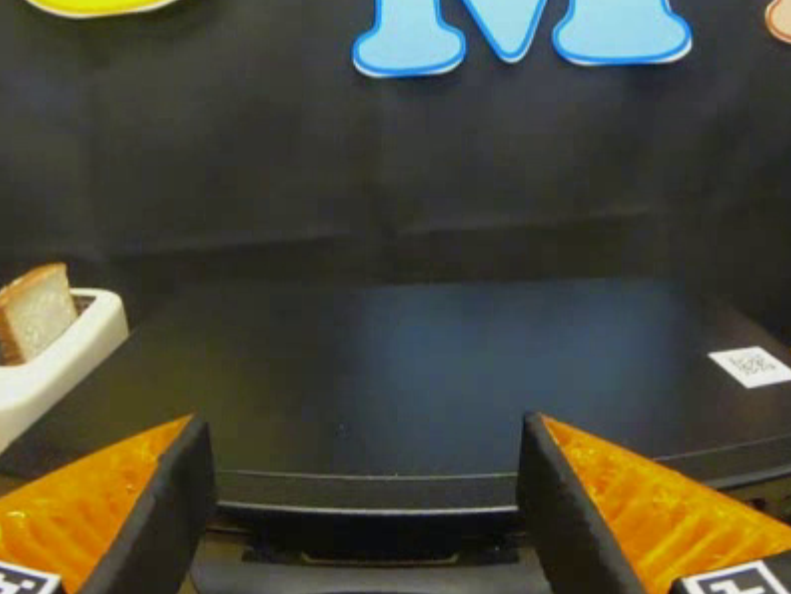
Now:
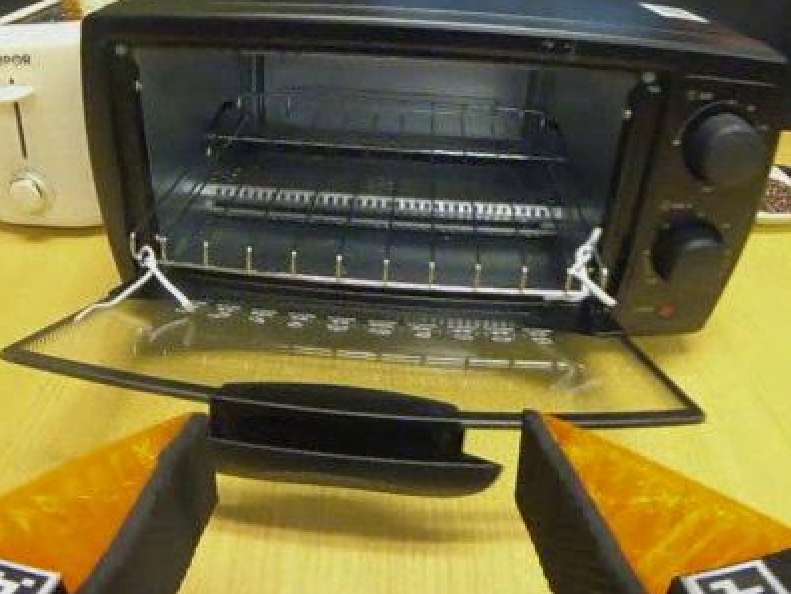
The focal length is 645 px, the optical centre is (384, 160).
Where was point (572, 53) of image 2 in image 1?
hidden
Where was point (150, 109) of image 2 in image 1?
hidden
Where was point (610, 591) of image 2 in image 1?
on the gripper
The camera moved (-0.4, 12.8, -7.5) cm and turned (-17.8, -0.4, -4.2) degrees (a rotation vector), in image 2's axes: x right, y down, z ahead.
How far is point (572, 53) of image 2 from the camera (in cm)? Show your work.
Match in image 1: hidden, so can't triangulate
Depth by eye ≈ 26.6 cm
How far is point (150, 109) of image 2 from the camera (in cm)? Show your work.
Match in image 1: hidden, so can't triangulate
Depth by eye ≈ 30.5 cm
